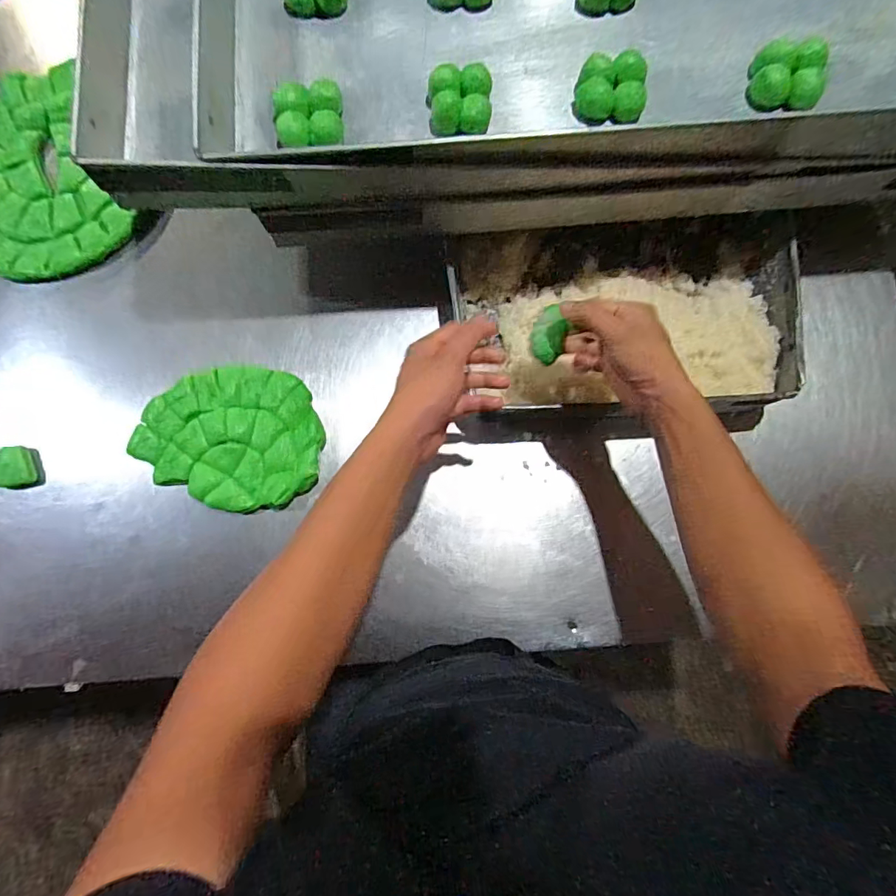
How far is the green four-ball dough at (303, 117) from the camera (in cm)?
46.9
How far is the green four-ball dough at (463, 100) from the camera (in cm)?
47.1
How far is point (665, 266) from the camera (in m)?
0.52
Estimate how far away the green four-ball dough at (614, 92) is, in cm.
47.5
